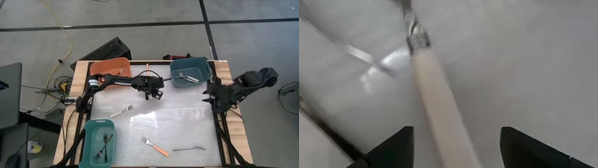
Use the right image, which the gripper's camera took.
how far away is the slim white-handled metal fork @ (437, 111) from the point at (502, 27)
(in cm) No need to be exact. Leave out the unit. 6
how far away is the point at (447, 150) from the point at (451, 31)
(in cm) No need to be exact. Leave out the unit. 7
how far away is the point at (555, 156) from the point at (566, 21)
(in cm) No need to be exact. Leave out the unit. 10
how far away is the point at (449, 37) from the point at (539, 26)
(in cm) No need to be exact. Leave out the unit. 5
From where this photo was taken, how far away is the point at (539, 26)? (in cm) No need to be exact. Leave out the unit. 15
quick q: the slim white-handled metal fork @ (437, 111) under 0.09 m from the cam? No.
